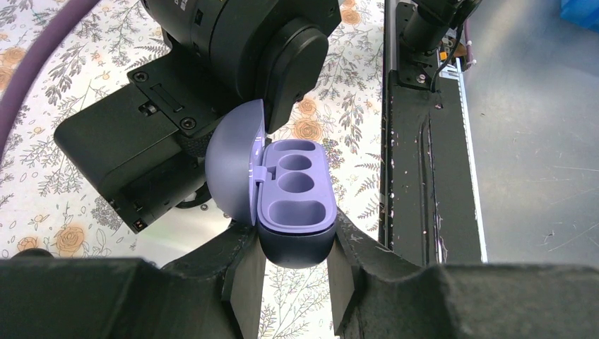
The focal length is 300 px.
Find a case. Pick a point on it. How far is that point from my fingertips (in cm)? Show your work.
Where the fingertips would meet: at (296, 211), depth ≈ 14.9 cm
Case: at (269, 181), depth ≈ 11.2 cm
Ahead = object depth - fingertip depth = 11.2 - 14.9 = -3.7 cm
Right of the fingertips ≈ -0.9 cm
Down from the fingertips ≈ -1.5 cm
Total distance = sqrt(ahead^2 + right^2 + down^2) = sqrt((-3.7)^2 + (-0.9)^2 + (-1.5)^2) = 4.1 cm
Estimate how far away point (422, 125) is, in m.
0.461
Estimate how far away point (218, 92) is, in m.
0.155
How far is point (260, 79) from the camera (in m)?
0.134
